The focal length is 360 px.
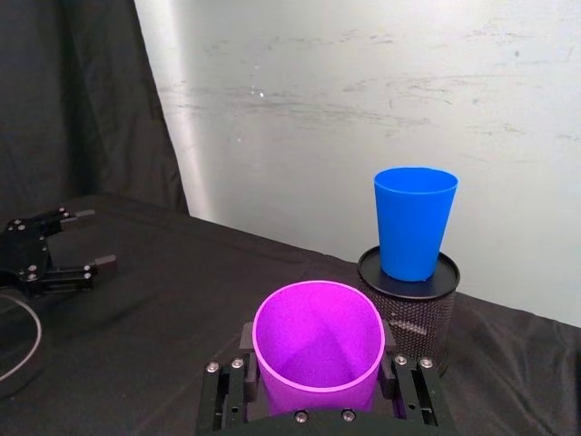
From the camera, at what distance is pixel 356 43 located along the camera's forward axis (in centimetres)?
66.5

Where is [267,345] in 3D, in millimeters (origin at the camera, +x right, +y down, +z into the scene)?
(-10, 56, 158)

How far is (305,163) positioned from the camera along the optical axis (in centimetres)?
83.5

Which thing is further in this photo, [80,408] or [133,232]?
[133,232]

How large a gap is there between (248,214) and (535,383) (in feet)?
2.615

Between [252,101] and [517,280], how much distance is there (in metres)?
0.678

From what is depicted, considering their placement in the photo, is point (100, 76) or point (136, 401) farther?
point (100, 76)

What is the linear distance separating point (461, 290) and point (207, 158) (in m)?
0.725

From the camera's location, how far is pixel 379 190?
0.276 m

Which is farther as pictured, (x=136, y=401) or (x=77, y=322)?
(x=77, y=322)

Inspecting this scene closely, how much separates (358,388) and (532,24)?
62.1cm

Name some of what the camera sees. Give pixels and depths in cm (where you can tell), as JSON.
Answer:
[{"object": "purple cup", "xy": [318, 349], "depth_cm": 17.2}, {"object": "blue cup", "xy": [415, 222], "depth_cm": 26.4}, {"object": "black wire-mesh pen holder", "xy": [413, 318]}]

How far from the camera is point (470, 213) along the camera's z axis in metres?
0.674

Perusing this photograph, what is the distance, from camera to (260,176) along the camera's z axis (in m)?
0.929

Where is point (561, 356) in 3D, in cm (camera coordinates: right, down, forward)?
(25.4, 12.9, 33.2)

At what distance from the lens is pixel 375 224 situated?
797 millimetres

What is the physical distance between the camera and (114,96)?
0.836 m

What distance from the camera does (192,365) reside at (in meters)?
0.350
